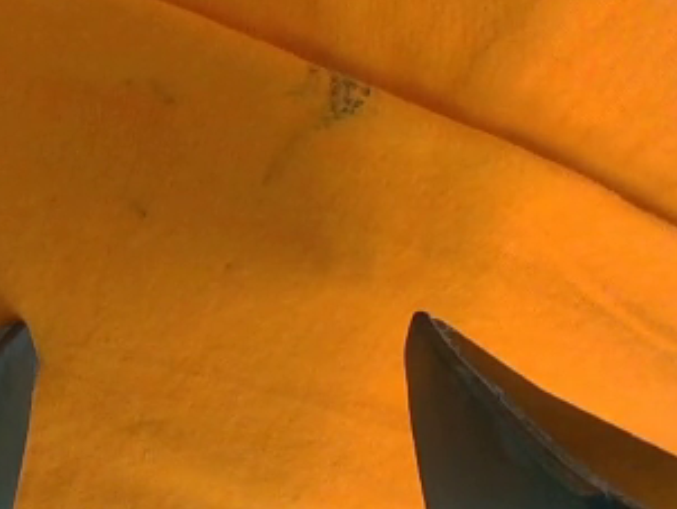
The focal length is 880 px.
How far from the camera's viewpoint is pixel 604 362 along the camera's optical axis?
0.214 m

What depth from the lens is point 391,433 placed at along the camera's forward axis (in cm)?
19.7

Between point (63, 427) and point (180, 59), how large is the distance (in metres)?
0.073

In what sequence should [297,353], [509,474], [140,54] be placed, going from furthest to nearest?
[297,353] → [140,54] → [509,474]

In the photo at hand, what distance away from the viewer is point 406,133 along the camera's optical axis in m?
0.152

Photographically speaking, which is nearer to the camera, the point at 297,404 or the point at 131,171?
the point at 131,171

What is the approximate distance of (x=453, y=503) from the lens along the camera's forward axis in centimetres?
12.4

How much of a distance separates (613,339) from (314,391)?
7.4 cm

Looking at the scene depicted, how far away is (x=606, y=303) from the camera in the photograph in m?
0.202

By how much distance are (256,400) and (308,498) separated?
3.5 centimetres

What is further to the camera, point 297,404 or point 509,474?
point 297,404

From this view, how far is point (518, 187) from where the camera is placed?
0.558 feet

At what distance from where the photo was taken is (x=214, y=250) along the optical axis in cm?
15.2

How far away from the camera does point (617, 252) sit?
0.632ft

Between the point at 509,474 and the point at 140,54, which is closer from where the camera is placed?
the point at 509,474

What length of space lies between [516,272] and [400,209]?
0.116 feet

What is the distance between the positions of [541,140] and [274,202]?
5.4 centimetres

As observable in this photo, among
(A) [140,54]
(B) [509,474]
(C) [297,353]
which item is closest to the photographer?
(B) [509,474]

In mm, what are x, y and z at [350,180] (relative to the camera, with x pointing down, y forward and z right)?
(-13, 155, 2)

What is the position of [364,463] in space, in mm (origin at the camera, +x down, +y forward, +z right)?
(46, 198, 5)

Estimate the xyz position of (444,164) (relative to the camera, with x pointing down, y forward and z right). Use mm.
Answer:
(-16, 160, 19)

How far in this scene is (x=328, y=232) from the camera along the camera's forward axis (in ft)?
0.523

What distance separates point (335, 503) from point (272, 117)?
0.099 meters
